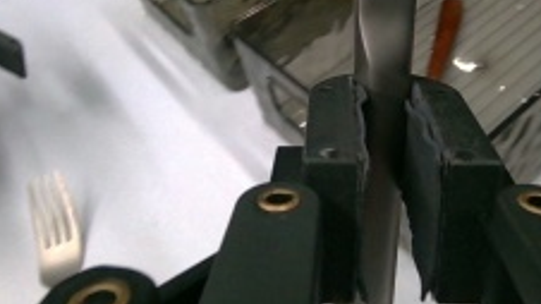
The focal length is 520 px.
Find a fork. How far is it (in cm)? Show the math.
Position in the image: (53, 216)
Edge pixels: (33, 232), (81, 225)
Span in pixels = √((81 - 33)² + (232 - 225)²) = 49 px
True span ≈ 2.9 cm
Distance = focal length × true span / span in pixels = 520 × 2.9 / 49 = 30.8 cm
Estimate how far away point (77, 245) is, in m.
0.286
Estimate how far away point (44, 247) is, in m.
0.289
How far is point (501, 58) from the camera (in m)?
0.342
